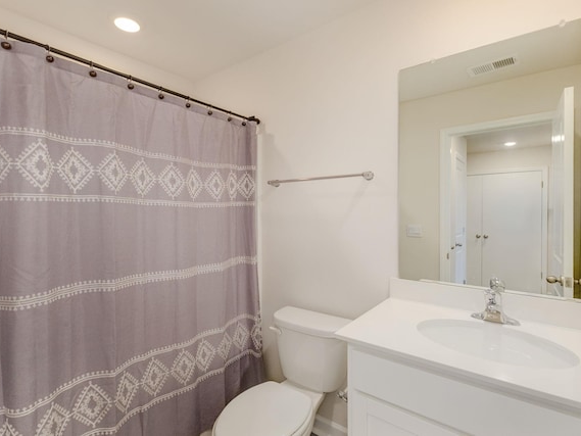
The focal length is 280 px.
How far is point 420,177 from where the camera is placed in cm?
142

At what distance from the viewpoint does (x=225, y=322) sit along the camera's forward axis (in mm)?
1696

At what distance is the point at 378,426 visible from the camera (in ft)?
3.09

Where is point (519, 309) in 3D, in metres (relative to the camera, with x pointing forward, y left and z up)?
(1.16, -0.90, -0.36)

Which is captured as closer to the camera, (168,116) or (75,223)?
(75,223)

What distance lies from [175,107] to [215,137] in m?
0.28

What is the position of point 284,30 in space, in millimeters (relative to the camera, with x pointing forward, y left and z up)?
(1666, 40, 1101)

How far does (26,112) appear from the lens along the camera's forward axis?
97 cm

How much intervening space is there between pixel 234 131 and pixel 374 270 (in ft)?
3.82

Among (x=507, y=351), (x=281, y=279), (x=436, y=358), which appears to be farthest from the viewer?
(x=281, y=279)

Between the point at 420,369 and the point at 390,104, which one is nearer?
the point at 420,369

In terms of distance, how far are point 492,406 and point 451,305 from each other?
1.84ft

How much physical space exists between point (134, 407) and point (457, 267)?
63.6 inches

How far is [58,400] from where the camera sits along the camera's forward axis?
41.2 inches

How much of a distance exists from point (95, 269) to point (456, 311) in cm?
154

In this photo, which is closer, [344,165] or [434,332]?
[434,332]

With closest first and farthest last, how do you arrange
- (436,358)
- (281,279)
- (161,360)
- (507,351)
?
(436,358) → (507,351) → (161,360) → (281,279)

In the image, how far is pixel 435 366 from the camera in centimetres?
83

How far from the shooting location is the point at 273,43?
1799 mm

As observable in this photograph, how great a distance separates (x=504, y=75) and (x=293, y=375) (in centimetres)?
171

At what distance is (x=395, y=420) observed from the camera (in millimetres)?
906

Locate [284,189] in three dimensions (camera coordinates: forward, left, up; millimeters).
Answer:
(1824, 44, 184)

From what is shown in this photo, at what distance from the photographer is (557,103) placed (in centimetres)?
113
